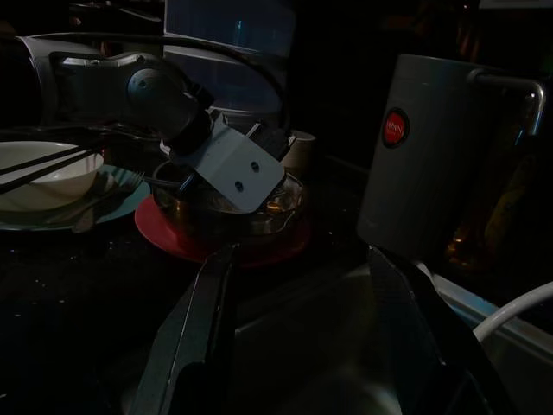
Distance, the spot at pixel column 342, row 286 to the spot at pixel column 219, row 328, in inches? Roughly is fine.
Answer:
15 inches
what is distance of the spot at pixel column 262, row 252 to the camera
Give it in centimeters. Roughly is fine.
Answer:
37 centimeters
